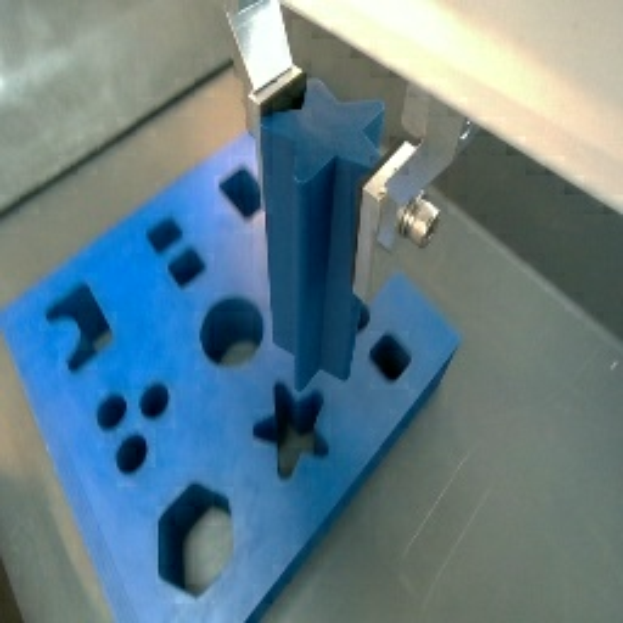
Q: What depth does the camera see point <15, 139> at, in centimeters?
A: 37.7 centimeters
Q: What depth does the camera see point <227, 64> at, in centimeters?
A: 47.7 centimeters
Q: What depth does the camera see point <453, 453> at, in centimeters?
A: 27.1 centimeters
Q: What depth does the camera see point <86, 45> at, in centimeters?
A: 40.0 centimeters
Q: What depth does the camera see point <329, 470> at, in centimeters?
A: 21.9 centimeters
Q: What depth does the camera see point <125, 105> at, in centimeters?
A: 42.2 centimeters
